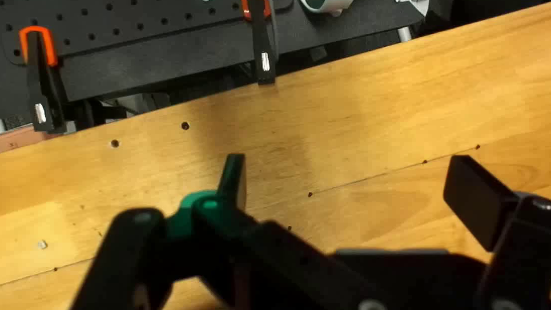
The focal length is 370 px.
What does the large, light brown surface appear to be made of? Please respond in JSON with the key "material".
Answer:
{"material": "wood"}
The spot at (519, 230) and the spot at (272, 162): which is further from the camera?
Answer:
the spot at (272, 162)
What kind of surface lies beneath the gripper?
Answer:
A light brown wooden surface
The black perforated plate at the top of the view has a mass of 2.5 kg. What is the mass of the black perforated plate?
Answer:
2.5 kg
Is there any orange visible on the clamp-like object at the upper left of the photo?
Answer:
Yes, the clamp-like object at the upper left has an orange part.
